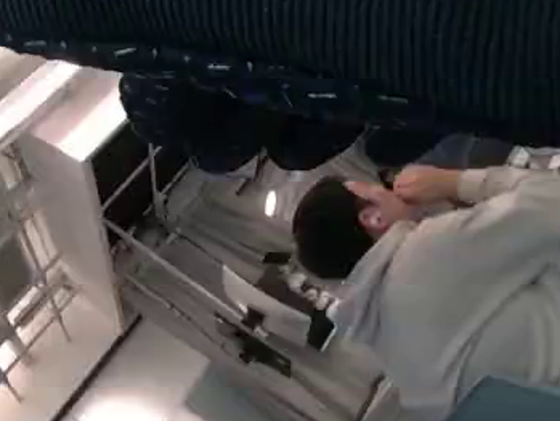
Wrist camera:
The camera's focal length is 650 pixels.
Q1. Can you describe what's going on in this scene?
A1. The view is turned on its side and shows what looks like the inside of a train or similar vehicle, with metal rails and bright lights. A dark-haired person in a light grey top is on the right, facing away with a hand near their face. Dark blue, seat-like surfaces run along the top.

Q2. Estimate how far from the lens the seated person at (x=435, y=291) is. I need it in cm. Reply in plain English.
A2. The seated person at (x=435, y=291) lies at roughly 107.5 cm from the camera.

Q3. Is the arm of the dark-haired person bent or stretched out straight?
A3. Bent, hand near the face

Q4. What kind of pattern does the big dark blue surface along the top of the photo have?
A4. Narrow parallel ribs or stripes

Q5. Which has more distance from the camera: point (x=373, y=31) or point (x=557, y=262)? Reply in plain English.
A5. Between point (x=557, y=262) and point (x=373, y=31), the object deeper in the scene is point (x=557, y=262).

